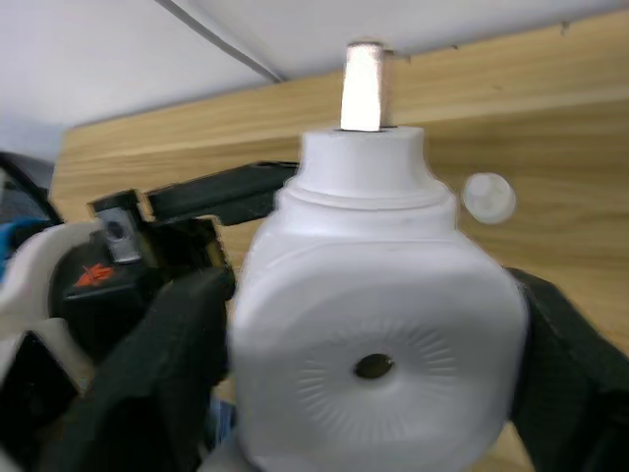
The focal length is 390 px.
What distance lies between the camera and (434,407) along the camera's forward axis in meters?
0.076

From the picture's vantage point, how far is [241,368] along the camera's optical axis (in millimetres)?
71

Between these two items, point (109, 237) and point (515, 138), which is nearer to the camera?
point (109, 237)

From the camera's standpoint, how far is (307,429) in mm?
76

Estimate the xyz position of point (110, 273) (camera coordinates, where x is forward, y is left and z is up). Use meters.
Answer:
(0.111, 0.060, -0.012)

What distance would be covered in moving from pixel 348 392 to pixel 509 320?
0.033 metres

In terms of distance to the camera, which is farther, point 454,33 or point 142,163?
point 142,163

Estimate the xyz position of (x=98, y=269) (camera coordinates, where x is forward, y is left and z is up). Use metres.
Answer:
(0.117, 0.067, -0.011)

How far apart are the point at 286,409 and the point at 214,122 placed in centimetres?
42.4

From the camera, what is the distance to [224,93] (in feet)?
1.472

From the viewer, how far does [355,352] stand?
2.79 inches

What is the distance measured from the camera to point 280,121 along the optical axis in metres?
0.387

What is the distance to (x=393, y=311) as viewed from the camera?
2.59 inches

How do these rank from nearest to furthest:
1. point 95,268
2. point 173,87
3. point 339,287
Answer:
point 339,287 → point 95,268 → point 173,87

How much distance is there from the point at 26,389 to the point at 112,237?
0.153 feet

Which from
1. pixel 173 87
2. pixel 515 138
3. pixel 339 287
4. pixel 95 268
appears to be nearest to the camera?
pixel 339 287

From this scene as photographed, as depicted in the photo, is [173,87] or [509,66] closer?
[509,66]

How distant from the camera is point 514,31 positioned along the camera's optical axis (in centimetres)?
27.8

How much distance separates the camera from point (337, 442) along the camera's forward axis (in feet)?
0.254

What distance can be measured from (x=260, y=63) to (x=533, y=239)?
29.0 centimetres

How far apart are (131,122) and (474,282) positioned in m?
0.602

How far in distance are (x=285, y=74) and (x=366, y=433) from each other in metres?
0.376

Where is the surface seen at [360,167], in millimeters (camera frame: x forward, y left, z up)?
(69, -8, 12)
